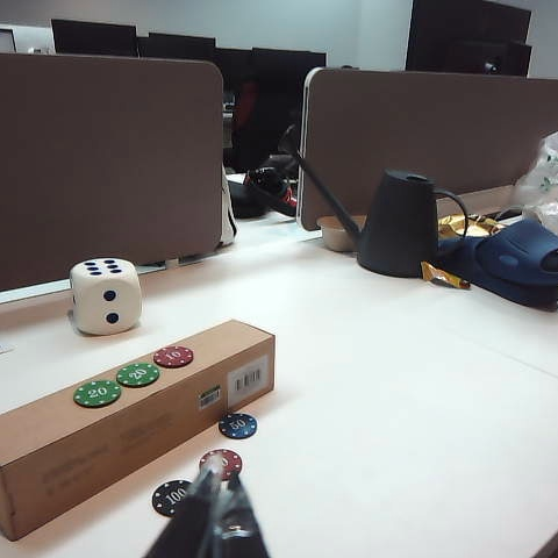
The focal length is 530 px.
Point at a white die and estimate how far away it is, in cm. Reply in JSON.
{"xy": [106, 297], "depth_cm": 68.2}
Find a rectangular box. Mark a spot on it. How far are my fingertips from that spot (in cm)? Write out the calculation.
Where the fingertips would meet: pixel (217, 491), depth ≈ 9.5 cm
Rectangular box: pixel (121, 416), depth ≈ 43.9 cm
Forward = object depth - fingertip depth = 43.9 - 9.5 = 34.4 cm
Right of the fingertips ≈ -11.3 cm
Down from the fingertips ≈ 7.5 cm
Distance = √(forward² + right² + down²) = √(34.4² + (-11.3)² + 7.5²) = 37.0 cm
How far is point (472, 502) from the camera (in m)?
0.443
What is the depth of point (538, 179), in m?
1.378
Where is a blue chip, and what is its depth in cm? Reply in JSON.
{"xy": [237, 427], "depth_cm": 52.3}
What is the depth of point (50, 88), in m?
0.711
